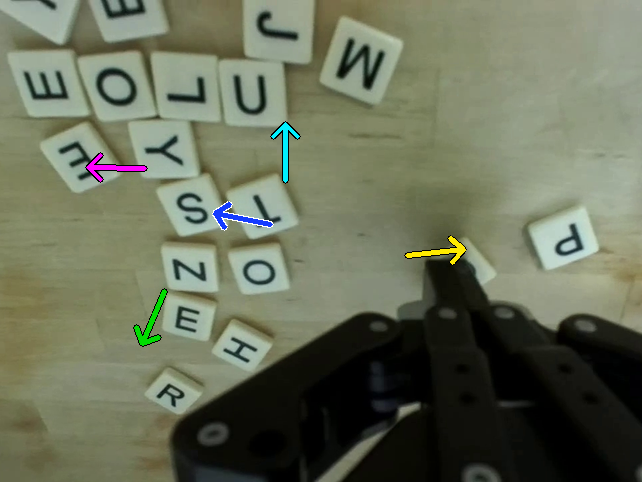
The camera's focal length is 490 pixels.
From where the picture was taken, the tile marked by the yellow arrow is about 16.6 centimetres away.
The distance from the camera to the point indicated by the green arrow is 20.5 centimetres.
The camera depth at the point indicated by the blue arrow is 16.6 centimetres.
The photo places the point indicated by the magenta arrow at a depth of 16.2 centimetres.
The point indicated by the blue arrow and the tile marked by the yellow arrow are 8.5 centimetres apart.
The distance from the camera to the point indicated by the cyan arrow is 15.2 centimetres.
